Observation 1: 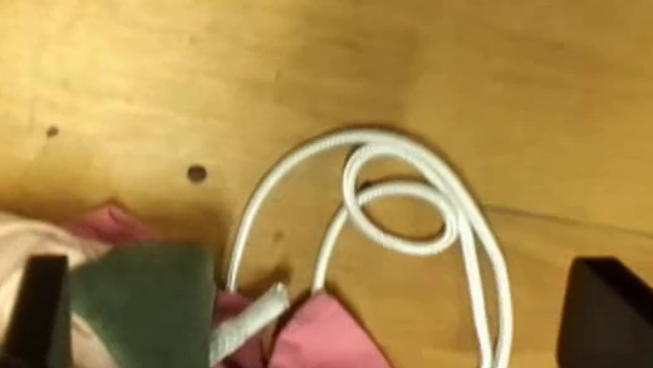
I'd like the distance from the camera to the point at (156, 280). 37.3 cm
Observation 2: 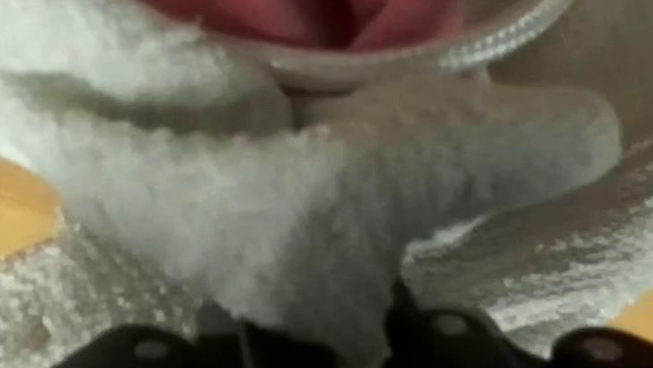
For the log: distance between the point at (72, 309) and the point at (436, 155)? 6.0 cm
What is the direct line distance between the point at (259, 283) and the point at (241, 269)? 0.3 cm
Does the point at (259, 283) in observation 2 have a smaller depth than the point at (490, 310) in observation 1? yes
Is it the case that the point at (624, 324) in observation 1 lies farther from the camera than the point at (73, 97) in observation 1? no
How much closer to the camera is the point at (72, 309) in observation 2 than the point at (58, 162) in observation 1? 27.9 cm
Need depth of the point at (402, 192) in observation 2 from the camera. 13.6 cm
